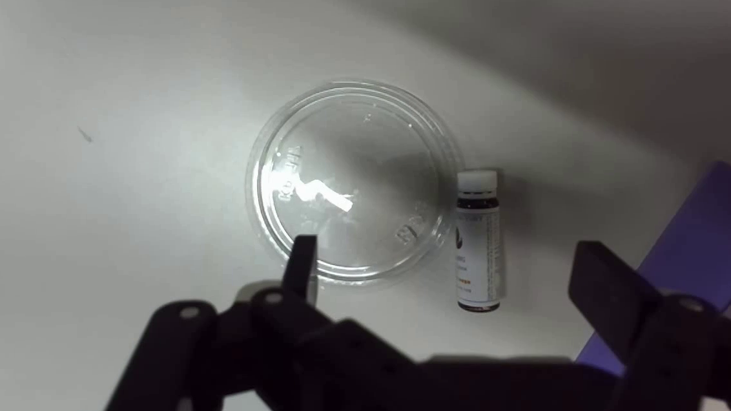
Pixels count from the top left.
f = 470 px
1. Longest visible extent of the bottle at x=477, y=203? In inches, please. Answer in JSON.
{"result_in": 3.2}
